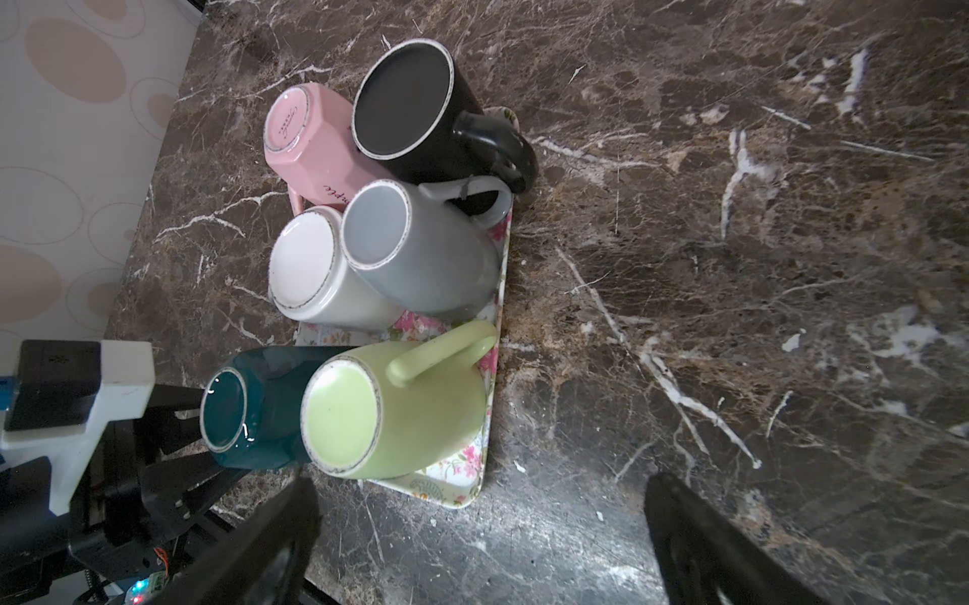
Suppose wrapping paper unrolled sideways across the frame reached the black mug at <422, 127> first and the teal mug at <254, 391> second. Which edge, right or left, did it start at?
(A) right
(B) left
=> A
If this photo were mirrored top-to-bottom, would the grey mug at <422, 250> appear on the left or right of the teal mug at <254, 391>?
(A) right
(B) left
=> A
